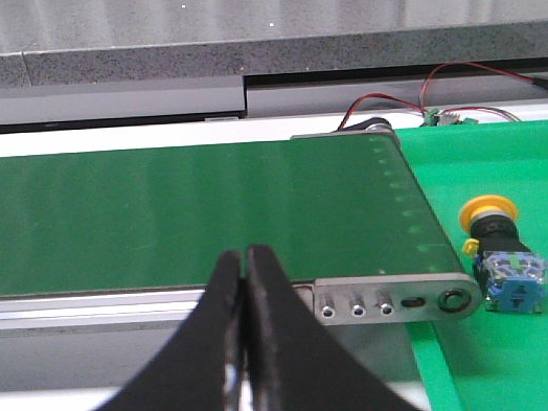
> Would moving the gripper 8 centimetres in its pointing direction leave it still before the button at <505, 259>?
Yes.
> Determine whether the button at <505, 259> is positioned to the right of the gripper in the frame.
Yes.
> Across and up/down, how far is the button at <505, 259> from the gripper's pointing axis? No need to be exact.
Right 16 centimetres and down 10 centimetres.
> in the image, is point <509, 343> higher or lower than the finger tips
Lower.
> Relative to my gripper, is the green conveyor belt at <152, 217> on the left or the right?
Left.
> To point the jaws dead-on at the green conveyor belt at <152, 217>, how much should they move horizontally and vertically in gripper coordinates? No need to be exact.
Left 6 centimetres and down 8 centimetres.
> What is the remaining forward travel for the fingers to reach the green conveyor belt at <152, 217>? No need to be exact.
18 centimetres.
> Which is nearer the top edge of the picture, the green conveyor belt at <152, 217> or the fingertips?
The green conveyor belt at <152, 217>.
